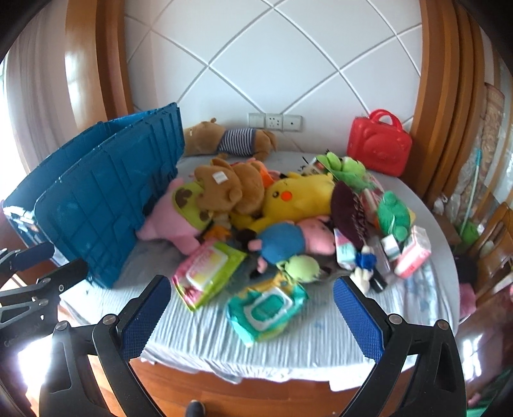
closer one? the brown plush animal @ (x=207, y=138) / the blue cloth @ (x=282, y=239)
The blue cloth is closest.

